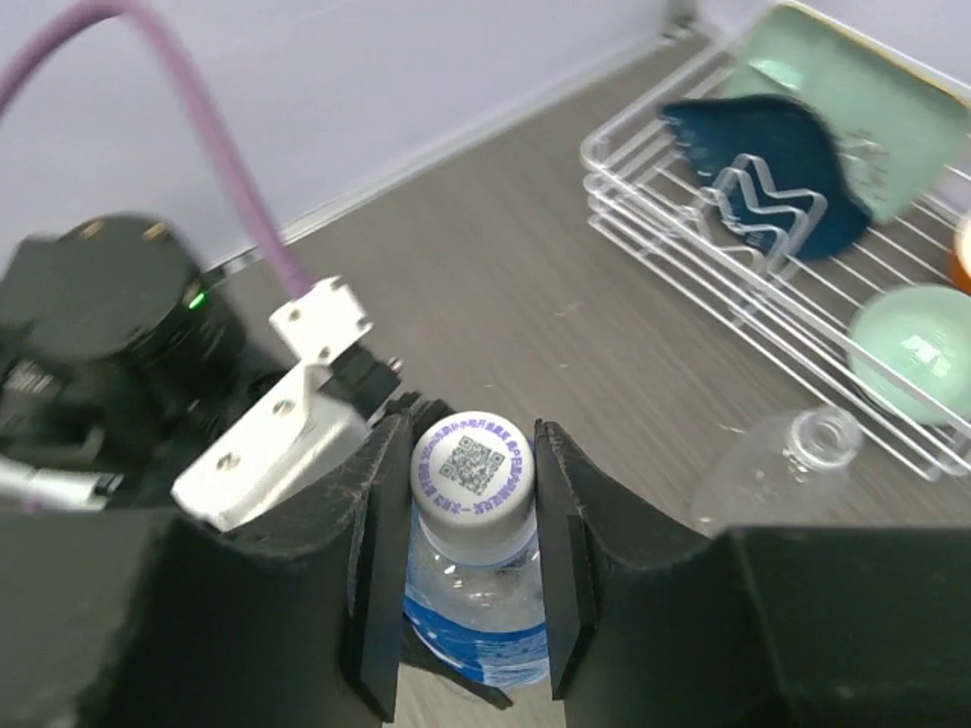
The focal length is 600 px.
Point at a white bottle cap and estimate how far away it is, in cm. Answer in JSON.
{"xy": [474, 466], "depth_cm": 13.2}
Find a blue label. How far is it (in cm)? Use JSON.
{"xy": [490, 658], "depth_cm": 17.4}
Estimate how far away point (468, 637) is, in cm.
16.5
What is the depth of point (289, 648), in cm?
5.7
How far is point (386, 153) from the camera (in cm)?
72.4
